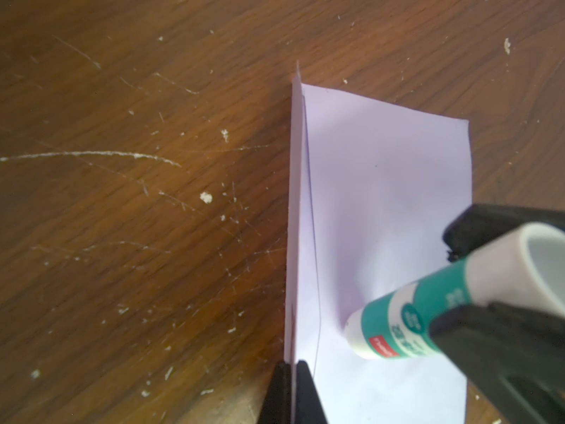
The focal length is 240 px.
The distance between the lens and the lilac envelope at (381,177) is 5 inches.
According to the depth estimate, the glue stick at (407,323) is 3 inches from the camera.
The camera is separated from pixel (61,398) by 3 inches.
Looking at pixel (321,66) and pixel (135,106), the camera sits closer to pixel (135,106).
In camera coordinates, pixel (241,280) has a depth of 4 inches.
